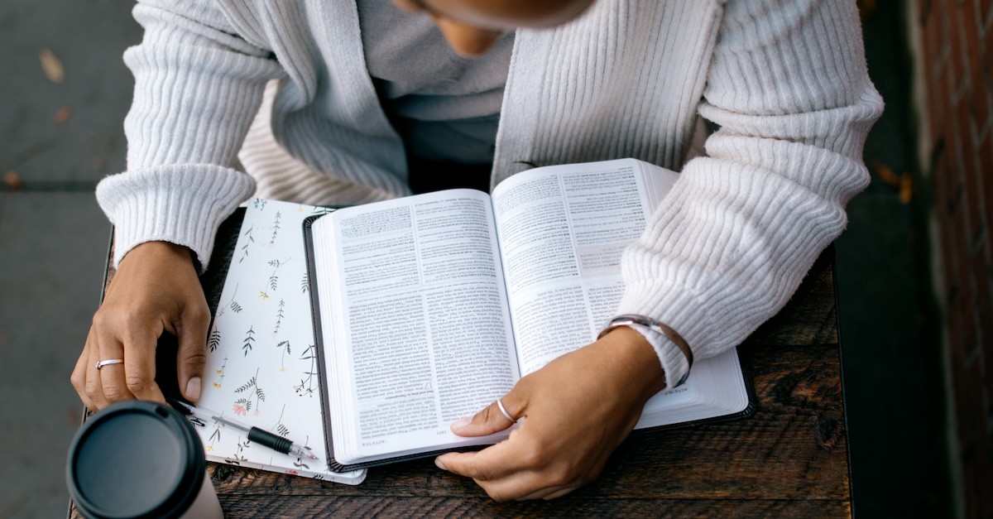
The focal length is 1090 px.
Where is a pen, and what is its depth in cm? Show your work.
Pixel: (251, 430)
Endpoints: (165, 399), (317, 458)
Apparent size = √((317 − 165)² + (458 − 399)²) = 163 px
Real size ≈ 11.7 cm
Distance = focal length × real size ÷ apparent size = 1090 × 11.7 ÷ 163 = 78.2 cm
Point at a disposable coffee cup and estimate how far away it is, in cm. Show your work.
Pixel: (139, 464)
Endpoints: (69, 450), (213, 486)
Apparent size = √((213 − 69)² + (486 − 450)²) = 148 px
Real size ≈ 9.3 cm
Distance = focal length × real size ÷ apparent size = 1090 × 9.3 ÷ 148 = 68.5 cm
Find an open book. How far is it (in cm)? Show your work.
Pixel: (477, 305)
Endpoints: (319, 347), (674, 180)
Apparent size = √((674 − 319)² + (347 − 180)²) = 392 px
Real size ≈ 29.6 cm
Distance = focal length × real size ÷ apparent size = 1090 × 29.6 ÷ 392 = 82.3 cm
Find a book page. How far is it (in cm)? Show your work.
Pixel: (413, 317)
Endpoints: (409, 449), (417, 196)
Apparent size = √((417 − 409)² + (449 − 196)²) = 253 px
Real size ≈ 18.9 cm
Distance = focal length × real size ÷ apparent size = 1090 × 18.9 ÷ 253 = 81.4 cm
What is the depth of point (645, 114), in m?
0.919
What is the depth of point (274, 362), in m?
0.818
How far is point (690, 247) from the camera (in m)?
0.815
